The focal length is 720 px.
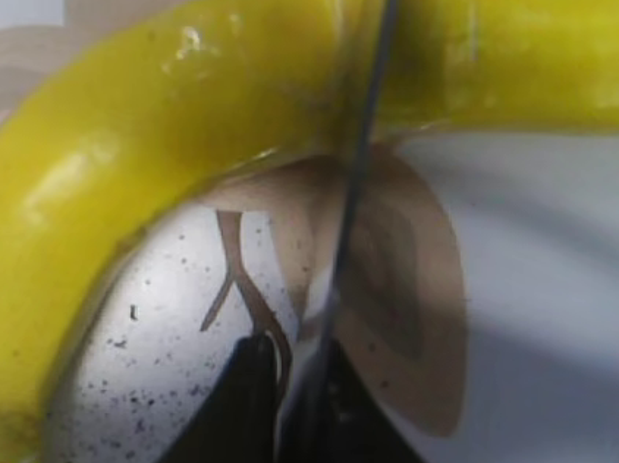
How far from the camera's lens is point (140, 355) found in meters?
0.151

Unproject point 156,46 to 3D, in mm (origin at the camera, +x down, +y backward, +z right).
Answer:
(-31, -117, -25)

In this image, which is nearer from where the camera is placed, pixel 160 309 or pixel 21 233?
pixel 21 233

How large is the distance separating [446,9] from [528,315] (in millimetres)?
69

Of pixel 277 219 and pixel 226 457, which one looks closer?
pixel 226 457

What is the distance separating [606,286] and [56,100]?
0.117 metres

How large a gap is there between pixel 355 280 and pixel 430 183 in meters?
0.026

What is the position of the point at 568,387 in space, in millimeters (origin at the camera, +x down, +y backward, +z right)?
(33, -159, 55)

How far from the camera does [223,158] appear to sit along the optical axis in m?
0.121

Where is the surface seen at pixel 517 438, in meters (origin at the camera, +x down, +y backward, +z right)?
(0.044, -0.159, 0.044)

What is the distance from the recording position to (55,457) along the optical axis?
151 mm

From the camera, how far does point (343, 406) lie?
3.74 inches

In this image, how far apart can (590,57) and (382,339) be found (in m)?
0.069

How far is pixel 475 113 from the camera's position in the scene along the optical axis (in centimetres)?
12.8

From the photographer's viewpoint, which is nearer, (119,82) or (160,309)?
(119,82)

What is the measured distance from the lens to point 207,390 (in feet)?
0.502

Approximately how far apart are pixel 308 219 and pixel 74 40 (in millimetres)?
62

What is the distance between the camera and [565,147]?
6.12 inches

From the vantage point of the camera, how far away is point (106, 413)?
0.498 ft

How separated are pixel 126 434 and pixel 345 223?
6.4 centimetres

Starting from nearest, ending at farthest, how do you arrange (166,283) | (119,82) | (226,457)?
(226,457) < (119,82) < (166,283)

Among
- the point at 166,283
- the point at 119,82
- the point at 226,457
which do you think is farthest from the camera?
the point at 166,283

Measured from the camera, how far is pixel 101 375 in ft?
0.496
